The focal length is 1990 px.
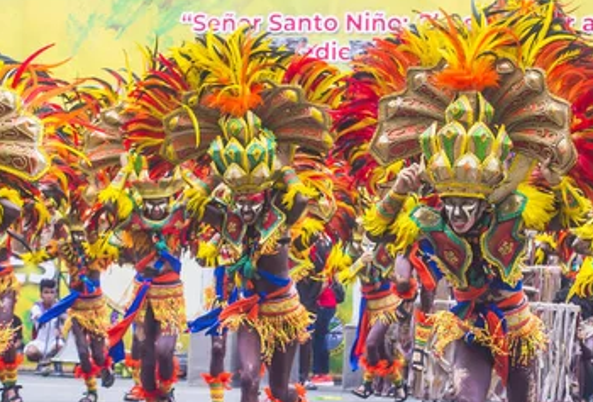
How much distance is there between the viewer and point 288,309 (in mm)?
13754

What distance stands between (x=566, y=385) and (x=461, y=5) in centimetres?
530

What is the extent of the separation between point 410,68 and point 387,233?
3.16ft

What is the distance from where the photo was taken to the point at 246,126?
13651mm

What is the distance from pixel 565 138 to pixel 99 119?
7242 millimetres

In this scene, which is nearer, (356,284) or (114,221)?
(114,221)

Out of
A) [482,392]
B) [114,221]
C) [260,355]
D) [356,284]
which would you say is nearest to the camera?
[482,392]

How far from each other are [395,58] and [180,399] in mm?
8979

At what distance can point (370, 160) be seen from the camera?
12.4 m

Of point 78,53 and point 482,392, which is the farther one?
point 78,53

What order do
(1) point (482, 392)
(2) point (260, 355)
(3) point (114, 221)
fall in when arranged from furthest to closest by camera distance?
(3) point (114, 221)
(2) point (260, 355)
(1) point (482, 392)

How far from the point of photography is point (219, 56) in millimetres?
13893

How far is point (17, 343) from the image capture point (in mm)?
19451

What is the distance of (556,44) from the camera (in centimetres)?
1100

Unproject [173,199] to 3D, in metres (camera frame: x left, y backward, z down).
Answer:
(1.03, -16.72, -0.01)

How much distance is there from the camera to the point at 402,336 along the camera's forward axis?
19624mm

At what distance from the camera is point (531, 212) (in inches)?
421

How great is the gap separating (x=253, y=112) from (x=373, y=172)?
1983mm

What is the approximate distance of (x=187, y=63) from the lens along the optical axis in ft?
46.0

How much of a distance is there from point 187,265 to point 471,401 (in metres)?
11.8

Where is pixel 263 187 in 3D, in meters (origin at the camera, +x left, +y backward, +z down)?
(0.23, -13.60, -0.09)

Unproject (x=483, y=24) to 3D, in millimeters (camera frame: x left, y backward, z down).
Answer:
(-1004, -10679, -944)

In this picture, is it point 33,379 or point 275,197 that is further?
point 33,379
